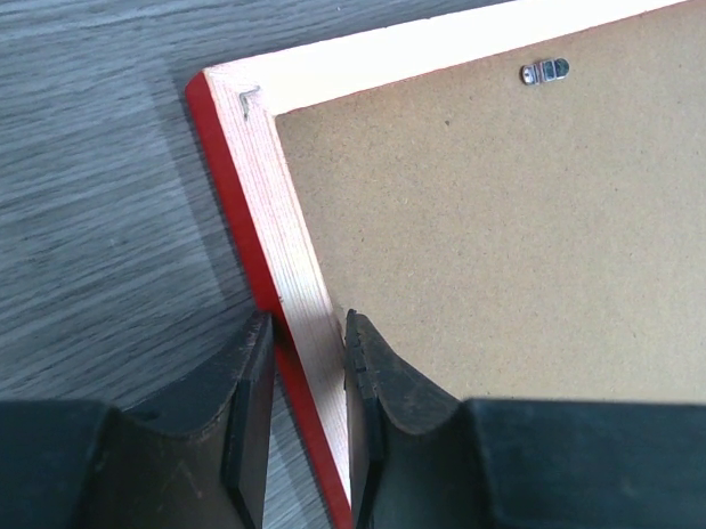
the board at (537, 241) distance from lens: 20.2 centimeters
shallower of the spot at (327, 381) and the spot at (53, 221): The spot at (53, 221)
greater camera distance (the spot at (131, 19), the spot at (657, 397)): The spot at (657, 397)
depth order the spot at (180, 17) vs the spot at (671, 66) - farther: The spot at (671, 66)
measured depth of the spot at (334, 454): 15.0 centimeters
